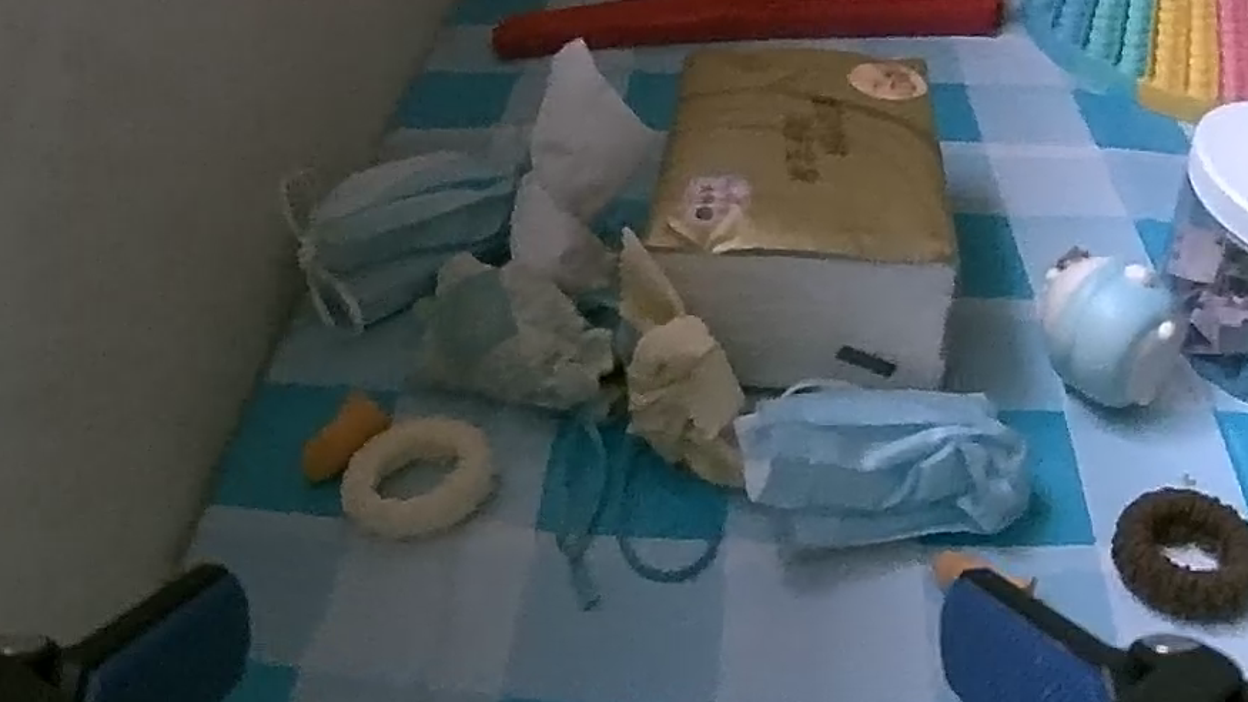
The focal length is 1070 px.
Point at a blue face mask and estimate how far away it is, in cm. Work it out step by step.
Location: (883, 465)
Opposite edges: (878, 389), (894, 541)
Size in the image = sqrt((894 - 878)^2 + (541 - 389)^2) = 153 px
Actual size ≈ 4.3 cm
Depth = focal length * actual size / size in the image = 1070 * 4.3 / 153 = 30.1 cm
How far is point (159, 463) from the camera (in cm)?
30.1
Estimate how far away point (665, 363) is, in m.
0.30
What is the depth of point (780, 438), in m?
0.28
